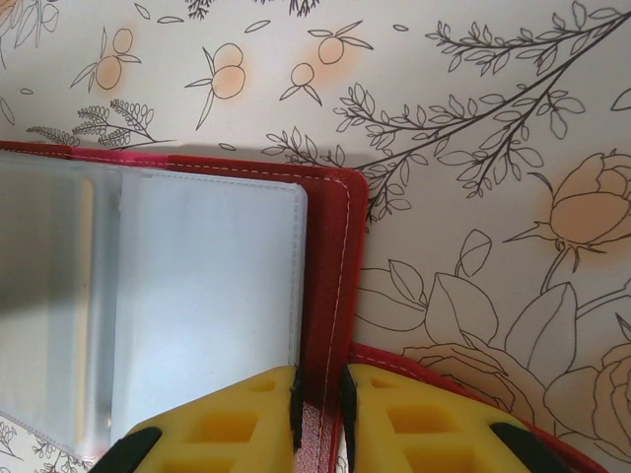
**Question:** How far away does the spot at pixel (327, 99) sit from the point where this was shot? In millimeters, please. Roughly is fine.
**Answer:** 94

**Question:** Depth estimate for the spot at pixel (365, 87), please. In millimeters, please. Roughly is fine.
**Answer:** 91

**Question:** Which is closer: the spot at pixel (614, 202), the spot at pixel (253, 214)?
**Answer:** spot at pixel (614, 202)

**Question:** Please compare the spot at pixel (580, 291) and the spot at pixel (159, 203) and say which is nearer to the camera.
**Answer:** spot at pixel (580, 291)

**Question:** What is the direct line distance between the spot at pixel (580, 291) and the spot at pixel (340, 254)? In millimeters, please. Roughly is fine.
**Answer:** 50

**Question:** What is the depth value of the spot at pixel (340, 254)? In millimeters, please. Roughly is fine.
**Answer:** 92

